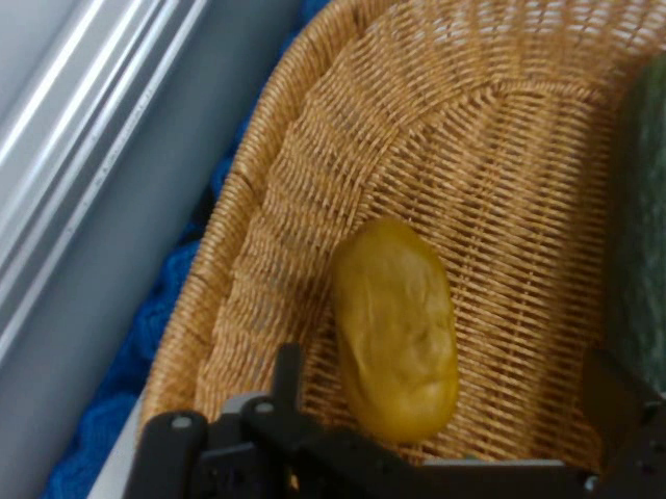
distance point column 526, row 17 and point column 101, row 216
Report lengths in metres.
0.341

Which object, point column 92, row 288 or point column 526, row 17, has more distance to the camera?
point column 92, row 288

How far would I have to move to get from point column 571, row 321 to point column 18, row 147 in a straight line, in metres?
0.326

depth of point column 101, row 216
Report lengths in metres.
0.494

